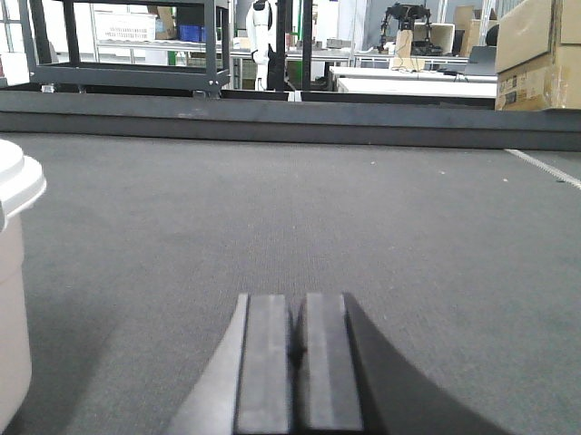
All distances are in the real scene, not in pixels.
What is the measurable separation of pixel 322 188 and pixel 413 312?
0.326 metres

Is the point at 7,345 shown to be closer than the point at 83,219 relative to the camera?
Yes

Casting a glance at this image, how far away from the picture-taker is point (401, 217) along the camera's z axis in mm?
582

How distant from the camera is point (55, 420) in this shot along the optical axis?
26.0 cm

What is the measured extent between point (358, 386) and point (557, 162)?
1.064 m

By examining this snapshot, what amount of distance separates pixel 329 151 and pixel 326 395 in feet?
2.702

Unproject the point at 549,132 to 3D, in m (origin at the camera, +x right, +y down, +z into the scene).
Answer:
(0.648, -0.174, 1.129)

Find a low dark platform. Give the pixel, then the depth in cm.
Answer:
(290, 114), 108.3 cm

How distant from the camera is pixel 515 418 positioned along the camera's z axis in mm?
271

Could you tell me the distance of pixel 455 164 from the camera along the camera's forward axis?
87.3 cm

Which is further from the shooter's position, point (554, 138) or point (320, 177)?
point (554, 138)

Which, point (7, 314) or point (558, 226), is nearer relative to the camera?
point (7, 314)

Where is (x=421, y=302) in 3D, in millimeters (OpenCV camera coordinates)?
(115, 88, 395)

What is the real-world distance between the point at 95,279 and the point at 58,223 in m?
0.160

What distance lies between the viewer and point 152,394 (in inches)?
11.06

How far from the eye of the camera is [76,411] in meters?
0.267

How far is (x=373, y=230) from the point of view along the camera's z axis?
544 millimetres

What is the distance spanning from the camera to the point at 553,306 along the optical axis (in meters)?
0.393
